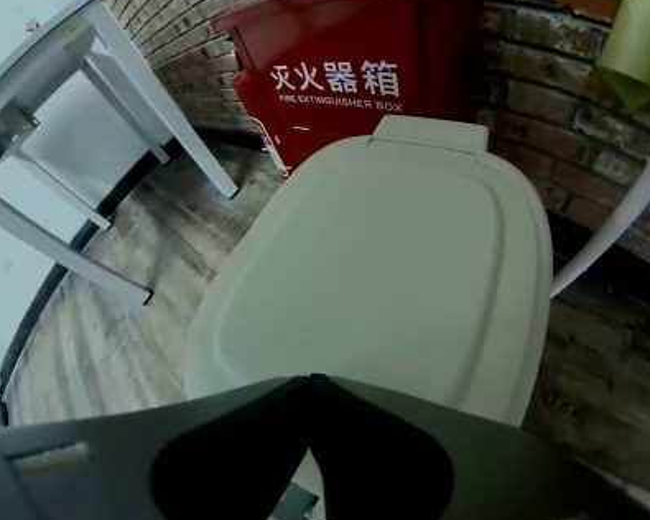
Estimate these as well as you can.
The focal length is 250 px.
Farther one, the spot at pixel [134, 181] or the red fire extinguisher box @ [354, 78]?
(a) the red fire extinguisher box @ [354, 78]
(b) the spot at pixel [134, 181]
b
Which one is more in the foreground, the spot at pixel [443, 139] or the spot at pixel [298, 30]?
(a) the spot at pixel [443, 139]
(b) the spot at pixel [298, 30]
a
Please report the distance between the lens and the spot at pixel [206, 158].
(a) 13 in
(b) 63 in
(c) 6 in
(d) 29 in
d
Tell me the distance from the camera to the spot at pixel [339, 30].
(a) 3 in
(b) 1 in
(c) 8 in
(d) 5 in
c
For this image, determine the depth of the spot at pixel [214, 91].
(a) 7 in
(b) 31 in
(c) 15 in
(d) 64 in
b
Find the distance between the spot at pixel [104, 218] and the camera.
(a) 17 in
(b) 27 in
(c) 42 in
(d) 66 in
c
